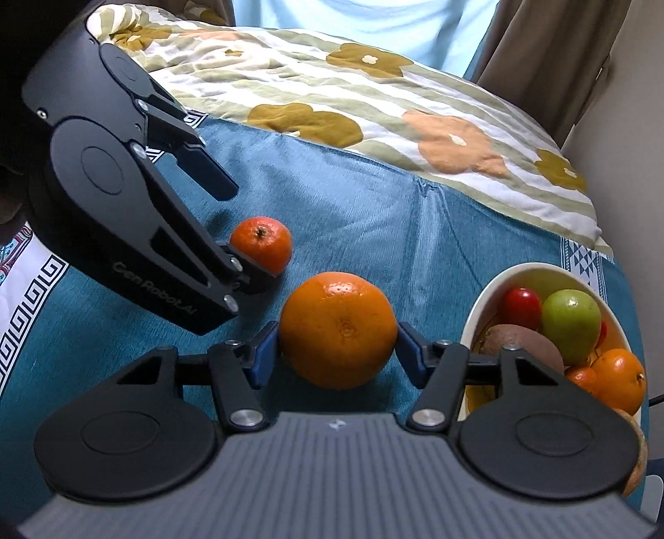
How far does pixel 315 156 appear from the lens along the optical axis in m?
0.264

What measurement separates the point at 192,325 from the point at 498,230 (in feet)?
0.847

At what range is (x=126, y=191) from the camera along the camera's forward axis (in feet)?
0.251

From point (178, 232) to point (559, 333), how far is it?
0.705ft

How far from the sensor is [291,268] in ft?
0.641

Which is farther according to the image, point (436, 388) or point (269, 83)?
point (269, 83)

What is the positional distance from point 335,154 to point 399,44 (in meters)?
1.285

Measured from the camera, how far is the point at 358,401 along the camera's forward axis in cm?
15.2

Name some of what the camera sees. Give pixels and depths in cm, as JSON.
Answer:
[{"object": "green apple", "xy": [572, 324], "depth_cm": 15.2}, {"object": "large orange", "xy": [338, 330], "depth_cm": 11.7}, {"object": "white bowl", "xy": [535, 272], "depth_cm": 18.9}, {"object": "small red fruit", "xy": [522, 307], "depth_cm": 17.1}, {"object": "tangerine", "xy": [262, 243], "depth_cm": 17.0}]

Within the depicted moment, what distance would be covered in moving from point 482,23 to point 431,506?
1544mm

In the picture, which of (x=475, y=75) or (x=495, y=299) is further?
(x=475, y=75)

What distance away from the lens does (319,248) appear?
0.208 metres

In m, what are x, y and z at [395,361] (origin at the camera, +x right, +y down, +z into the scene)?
(0.034, 0.060, 0.167)

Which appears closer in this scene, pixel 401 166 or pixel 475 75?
pixel 401 166

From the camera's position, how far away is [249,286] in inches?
6.66

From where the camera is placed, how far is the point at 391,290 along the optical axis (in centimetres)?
19.8

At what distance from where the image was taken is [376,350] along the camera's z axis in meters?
0.120

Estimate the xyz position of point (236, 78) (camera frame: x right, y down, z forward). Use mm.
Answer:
(-270, -485, 714)
